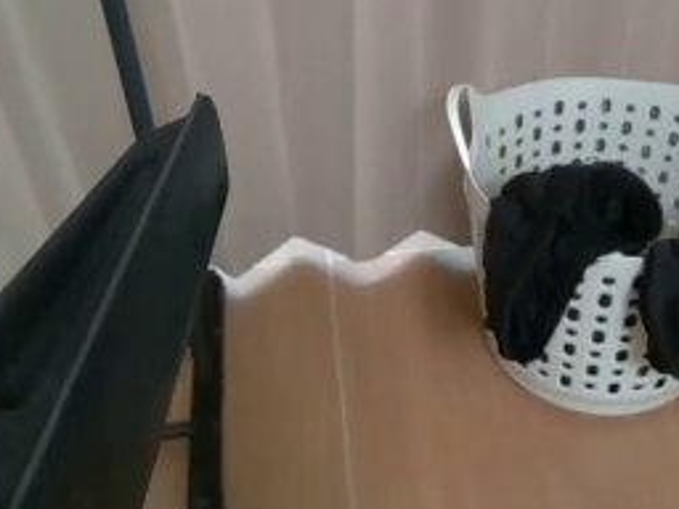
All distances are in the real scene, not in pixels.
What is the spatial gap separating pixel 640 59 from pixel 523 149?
0.21m

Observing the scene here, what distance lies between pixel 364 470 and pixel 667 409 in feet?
1.35

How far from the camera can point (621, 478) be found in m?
1.07

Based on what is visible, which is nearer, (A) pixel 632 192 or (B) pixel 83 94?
(A) pixel 632 192

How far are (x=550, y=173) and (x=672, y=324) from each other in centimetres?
20.7

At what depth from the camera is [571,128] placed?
120.5 centimetres

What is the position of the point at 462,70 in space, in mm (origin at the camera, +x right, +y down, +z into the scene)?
(167, -249, 1142)

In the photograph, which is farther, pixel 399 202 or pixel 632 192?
pixel 399 202

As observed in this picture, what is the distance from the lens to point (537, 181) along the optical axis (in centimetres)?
93.1

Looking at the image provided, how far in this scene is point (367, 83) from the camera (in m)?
1.13

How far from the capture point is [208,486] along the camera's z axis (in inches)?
42.81

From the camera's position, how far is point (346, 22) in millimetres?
1063

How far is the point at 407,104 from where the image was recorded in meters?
1.19

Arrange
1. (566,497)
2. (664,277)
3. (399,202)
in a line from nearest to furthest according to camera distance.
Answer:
(664,277)
(566,497)
(399,202)

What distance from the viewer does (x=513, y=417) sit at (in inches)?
45.21

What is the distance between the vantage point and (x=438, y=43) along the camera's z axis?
1127 mm

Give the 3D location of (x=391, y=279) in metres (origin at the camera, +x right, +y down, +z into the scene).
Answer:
(0.083, 0.037, 1.349)

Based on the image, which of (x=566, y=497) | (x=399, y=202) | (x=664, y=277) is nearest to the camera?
(x=664, y=277)

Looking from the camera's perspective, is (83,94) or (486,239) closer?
(486,239)

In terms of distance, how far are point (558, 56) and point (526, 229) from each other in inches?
14.11

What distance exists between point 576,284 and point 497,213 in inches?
4.90

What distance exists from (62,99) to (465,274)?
0.63 metres

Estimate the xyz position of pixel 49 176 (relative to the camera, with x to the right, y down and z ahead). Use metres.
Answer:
(-0.380, -0.107, 1.202)
